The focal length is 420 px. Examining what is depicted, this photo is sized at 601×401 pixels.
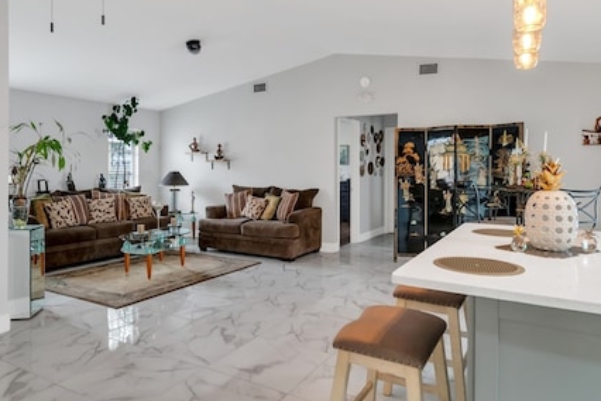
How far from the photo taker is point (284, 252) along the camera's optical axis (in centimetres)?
591

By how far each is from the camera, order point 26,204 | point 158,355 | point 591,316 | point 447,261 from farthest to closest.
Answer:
point 26,204, point 158,355, point 447,261, point 591,316

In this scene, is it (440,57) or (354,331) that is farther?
(440,57)

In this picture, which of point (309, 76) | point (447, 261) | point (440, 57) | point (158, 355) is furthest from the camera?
point (309, 76)

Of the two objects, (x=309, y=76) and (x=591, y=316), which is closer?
(x=591, y=316)

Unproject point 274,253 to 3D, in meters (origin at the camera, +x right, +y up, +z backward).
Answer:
(-0.38, -0.72, -5.99)

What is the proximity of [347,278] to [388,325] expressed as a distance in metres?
3.28

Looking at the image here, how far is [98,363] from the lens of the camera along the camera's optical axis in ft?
9.08

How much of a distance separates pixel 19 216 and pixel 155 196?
4.68 meters

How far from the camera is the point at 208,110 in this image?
7.62 m

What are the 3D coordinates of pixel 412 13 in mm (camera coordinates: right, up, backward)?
(1025, 1728, -3865)

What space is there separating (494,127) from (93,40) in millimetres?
4933

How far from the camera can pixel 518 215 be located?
3691 millimetres

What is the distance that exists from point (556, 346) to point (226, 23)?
4.40 meters

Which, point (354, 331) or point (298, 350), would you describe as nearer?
point (354, 331)

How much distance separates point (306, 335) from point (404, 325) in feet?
5.47

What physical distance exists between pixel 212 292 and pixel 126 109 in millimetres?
4176

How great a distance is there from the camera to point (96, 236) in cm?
565

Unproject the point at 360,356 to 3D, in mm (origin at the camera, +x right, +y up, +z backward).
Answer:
(220, -582, -1667)

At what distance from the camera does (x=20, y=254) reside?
354 centimetres

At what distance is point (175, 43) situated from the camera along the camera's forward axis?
5151mm

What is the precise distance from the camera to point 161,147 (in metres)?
8.37

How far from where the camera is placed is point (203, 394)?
2.44 meters
